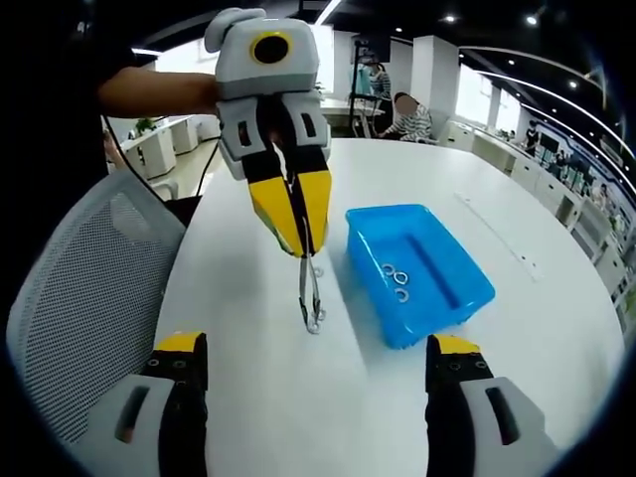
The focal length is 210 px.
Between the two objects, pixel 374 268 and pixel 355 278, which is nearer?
pixel 374 268

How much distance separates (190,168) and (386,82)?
9.059 feet

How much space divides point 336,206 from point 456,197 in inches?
12.05

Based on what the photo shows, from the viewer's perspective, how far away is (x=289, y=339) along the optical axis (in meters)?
0.183

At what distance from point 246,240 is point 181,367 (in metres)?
0.236

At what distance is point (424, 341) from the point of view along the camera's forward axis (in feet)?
0.583

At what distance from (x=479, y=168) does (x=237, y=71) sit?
915mm

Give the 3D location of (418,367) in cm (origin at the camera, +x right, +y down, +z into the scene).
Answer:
(9.4, 11.8, 15.7)

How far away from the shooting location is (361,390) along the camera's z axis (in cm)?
14.6

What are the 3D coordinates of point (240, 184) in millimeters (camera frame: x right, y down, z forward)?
(-171, -128, 424)

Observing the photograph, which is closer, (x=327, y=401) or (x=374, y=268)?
(x=327, y=401)

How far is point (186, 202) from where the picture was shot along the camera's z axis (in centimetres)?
76.2

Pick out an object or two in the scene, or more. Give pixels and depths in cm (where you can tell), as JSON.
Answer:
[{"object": "table", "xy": [248, 398], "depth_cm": 13.5}, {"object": "container", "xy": [466, 287], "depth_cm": 19.3}, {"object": "tweezers", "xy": [305, 280]}]

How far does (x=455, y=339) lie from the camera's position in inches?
3.34

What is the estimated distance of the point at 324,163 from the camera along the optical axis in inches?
4.93

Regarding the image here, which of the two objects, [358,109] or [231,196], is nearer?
[231,196]

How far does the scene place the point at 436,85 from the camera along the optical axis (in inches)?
103.63

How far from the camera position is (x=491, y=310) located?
194mm
